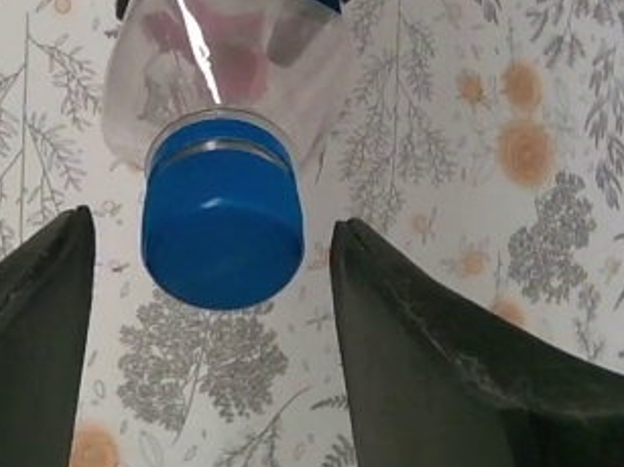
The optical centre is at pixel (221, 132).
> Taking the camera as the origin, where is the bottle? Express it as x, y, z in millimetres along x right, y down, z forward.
(2, -16, 166)
